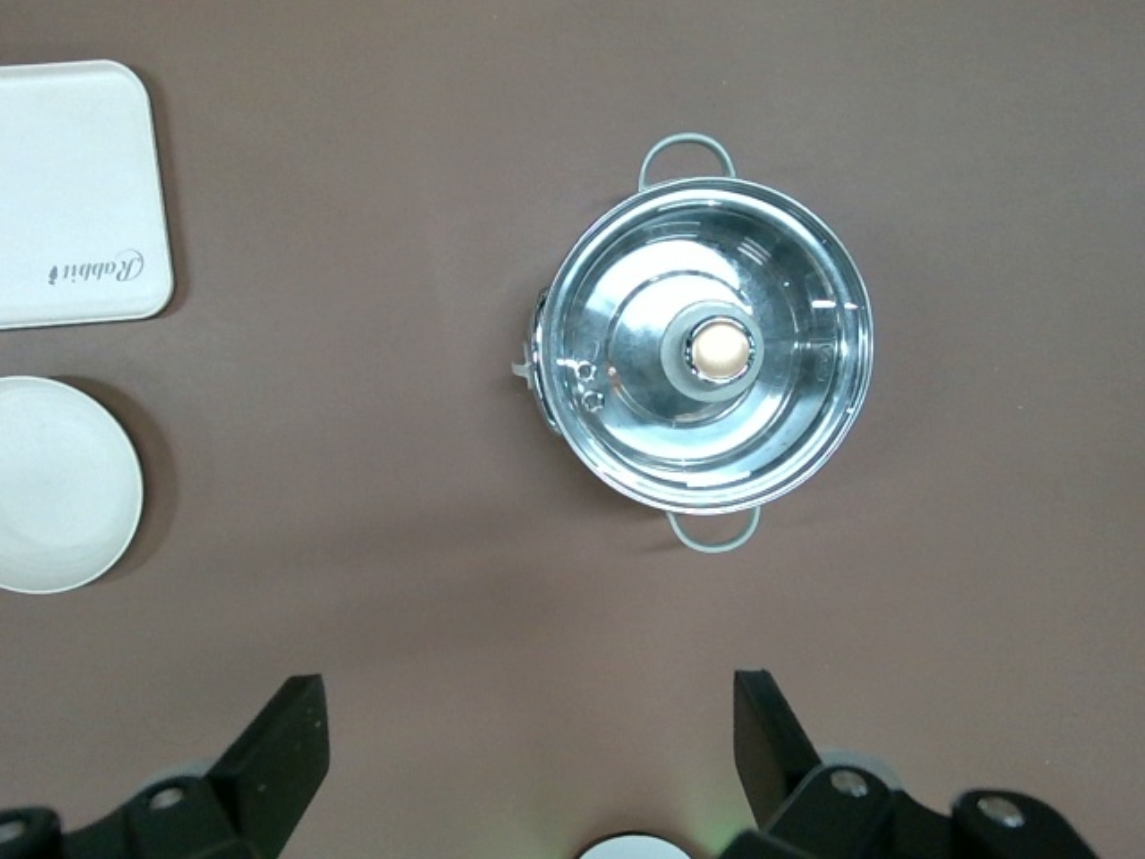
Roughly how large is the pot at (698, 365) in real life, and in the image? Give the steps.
True size: about 24.2 cm
Opposite edges: (601, 477), (811, 214)
Apparent size = sqrt((811 - 601)^2 + (477 - 214)^2) = 337 px
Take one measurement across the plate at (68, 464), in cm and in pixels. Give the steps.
True size: about 18.5 cm
Opposite edges: (71, 387), (71, 587)
Apparent size = 587 - 387 = 200 px
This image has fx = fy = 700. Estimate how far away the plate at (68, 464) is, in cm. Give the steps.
Depth = focal length * true size / apparent size = 700 * 18.5 / 200 = 64.8 cm
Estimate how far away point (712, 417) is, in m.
0.585
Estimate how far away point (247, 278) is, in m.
0.625
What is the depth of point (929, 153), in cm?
61.3
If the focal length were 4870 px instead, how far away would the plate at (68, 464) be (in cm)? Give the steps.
Depth = focal length * true size / apparent size = 4870 * 18.5 / 200 = 450.5 cm
